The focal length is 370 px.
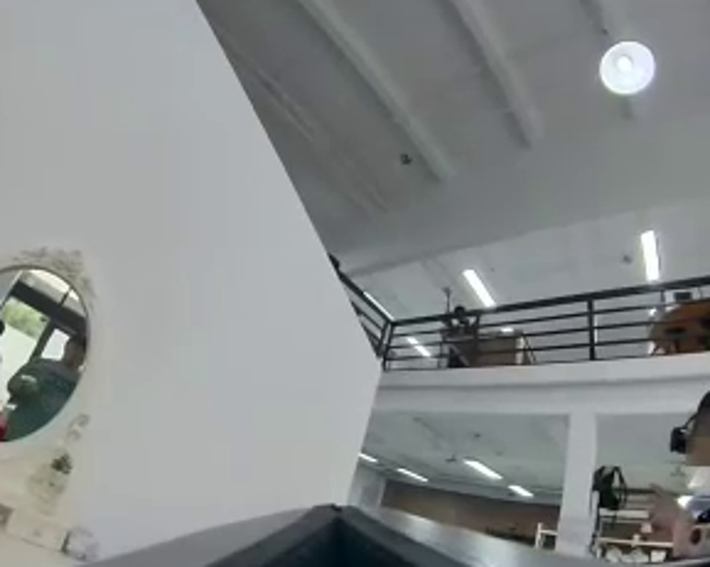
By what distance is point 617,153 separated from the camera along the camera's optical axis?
439.3 cm

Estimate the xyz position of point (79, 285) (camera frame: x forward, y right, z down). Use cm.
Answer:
(103.8, -89.7, -1.1)

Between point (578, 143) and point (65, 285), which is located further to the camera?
point (578, 143)

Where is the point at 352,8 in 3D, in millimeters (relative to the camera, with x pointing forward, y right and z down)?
(4267, 13, -3537)

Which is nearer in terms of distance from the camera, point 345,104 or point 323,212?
point 345,104

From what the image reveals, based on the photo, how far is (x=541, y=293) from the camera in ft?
19.473

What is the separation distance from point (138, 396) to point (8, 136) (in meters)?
1.037

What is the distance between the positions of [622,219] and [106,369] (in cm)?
587.8

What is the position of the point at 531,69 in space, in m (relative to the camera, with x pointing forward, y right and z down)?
(4.304, 2.271, -2.774)

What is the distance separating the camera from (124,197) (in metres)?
1.248

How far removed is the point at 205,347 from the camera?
1401 millimetres

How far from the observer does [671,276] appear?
4.914 meters

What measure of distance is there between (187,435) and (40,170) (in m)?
1.114

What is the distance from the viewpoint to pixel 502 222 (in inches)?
202.67

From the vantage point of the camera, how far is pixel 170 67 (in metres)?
1.499

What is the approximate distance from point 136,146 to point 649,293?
460.7 cm

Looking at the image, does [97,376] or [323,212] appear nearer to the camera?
[97,376]

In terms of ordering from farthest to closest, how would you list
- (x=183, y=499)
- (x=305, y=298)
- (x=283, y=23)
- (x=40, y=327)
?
1. (x=283, y=23)
2. (x=305, y=298)
3. (x=183, y=499)
4. (x=40, y=327)

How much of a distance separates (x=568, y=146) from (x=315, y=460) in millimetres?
5248

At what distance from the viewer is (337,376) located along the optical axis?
1962 mm

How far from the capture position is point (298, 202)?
6.476ft

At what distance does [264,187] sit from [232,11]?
4128 millimetres

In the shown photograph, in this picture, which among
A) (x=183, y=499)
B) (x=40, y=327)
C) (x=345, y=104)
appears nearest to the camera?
(x=40, y=327)
